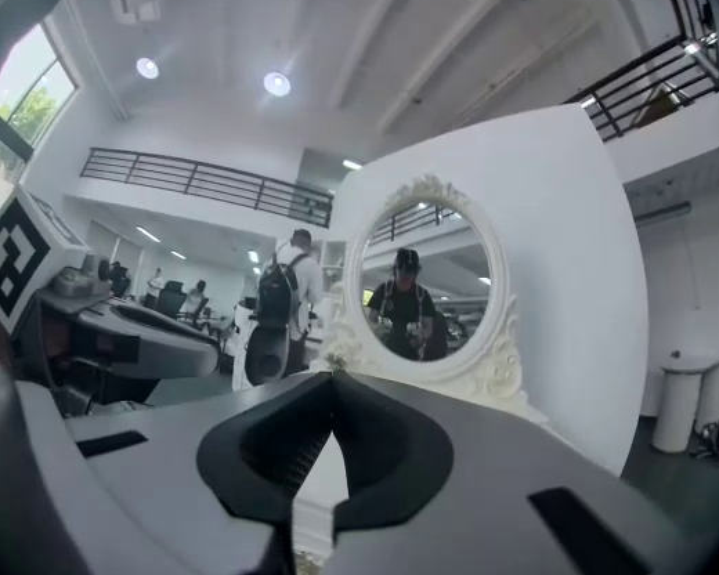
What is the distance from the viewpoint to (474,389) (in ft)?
1.882

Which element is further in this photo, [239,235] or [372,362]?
[239,235]

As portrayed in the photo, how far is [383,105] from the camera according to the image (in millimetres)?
3880

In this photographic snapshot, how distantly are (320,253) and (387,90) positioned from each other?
425.6 cm

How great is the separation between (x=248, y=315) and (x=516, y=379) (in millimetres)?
3009

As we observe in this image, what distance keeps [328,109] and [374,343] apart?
562.3cm

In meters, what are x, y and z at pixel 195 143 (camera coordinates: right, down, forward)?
(-3.416, -3.008, 3.019)

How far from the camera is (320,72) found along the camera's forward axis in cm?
304.7

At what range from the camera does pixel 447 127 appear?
4.188m

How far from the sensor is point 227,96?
3.128 meters

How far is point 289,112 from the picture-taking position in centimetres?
378.1

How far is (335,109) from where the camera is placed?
13.273 feet

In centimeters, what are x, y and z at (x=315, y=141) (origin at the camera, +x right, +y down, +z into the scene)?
(-97.4, -341.8, 415.7)

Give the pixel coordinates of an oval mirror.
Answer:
(432,274)

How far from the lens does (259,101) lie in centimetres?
344.3

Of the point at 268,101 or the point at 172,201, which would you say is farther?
the point at 268,101

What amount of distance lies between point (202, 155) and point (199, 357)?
507.2 centimetres

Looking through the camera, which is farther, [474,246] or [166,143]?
[166,143]
